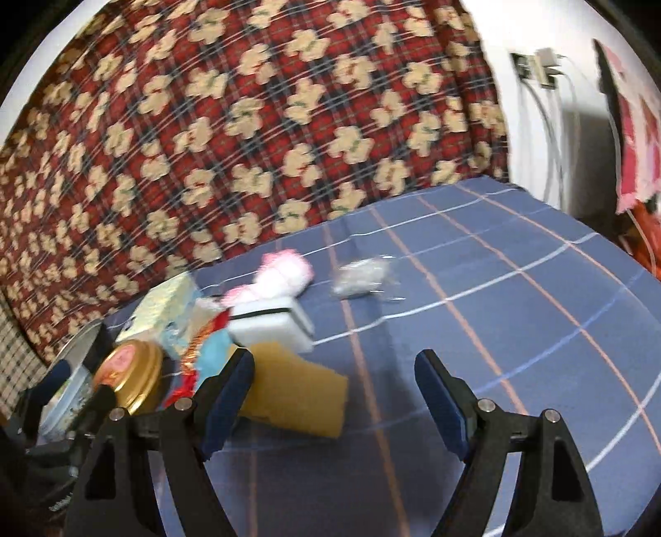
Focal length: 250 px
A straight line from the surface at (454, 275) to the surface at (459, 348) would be 0.09 m long.
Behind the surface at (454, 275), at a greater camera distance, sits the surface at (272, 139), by 0.14 m.
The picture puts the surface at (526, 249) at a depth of 0.22 m.
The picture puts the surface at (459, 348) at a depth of 0.17 m.
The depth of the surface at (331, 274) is 0.31 m.
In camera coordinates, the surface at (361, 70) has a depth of 0.32 m.
